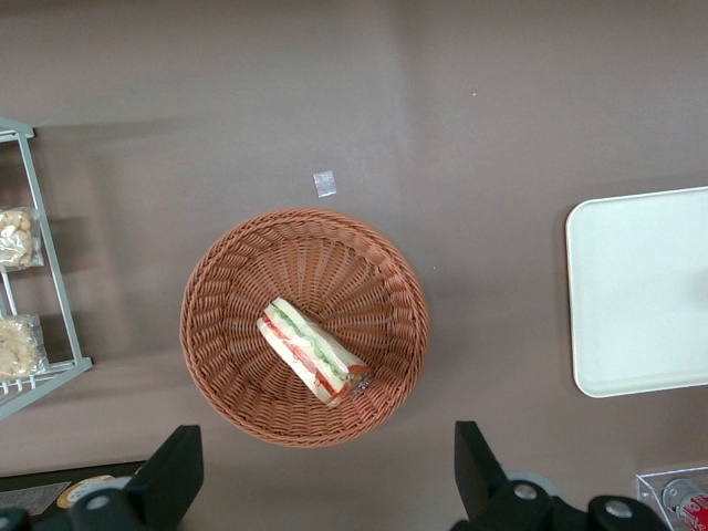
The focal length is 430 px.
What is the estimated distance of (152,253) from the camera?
55.4cm

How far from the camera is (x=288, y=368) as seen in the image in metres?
0.557

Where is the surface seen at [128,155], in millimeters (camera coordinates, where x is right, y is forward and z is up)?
(-288, 538, 147)

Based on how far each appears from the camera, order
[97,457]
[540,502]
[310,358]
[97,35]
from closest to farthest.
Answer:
[540,502]
[310,358]
[97,35]
[97,457]

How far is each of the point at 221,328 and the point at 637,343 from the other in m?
0.551

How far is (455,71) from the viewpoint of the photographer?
0.529 m

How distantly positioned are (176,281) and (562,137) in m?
0.528

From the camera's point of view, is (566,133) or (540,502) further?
(566,133)

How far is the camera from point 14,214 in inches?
18.18

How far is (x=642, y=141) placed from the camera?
1.775 feet

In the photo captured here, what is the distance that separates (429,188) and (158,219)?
1.145 feet

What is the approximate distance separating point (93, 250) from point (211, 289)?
0.570 feet

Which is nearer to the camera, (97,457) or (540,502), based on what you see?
(540,502)

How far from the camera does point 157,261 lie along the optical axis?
0.555 meters

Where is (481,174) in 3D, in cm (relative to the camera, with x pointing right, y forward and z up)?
(15.8, 54.4, 12.4)

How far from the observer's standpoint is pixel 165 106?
0.531 m

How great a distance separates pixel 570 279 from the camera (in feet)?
1.832

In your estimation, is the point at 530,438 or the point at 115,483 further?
the point at 530,438

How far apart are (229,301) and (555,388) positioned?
451mm

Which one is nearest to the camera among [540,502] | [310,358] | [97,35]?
[540,502]

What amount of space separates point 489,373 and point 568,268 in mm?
173

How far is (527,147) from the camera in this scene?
1.774 feet

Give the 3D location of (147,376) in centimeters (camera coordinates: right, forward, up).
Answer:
(-28.2, 57.4, -14.1)
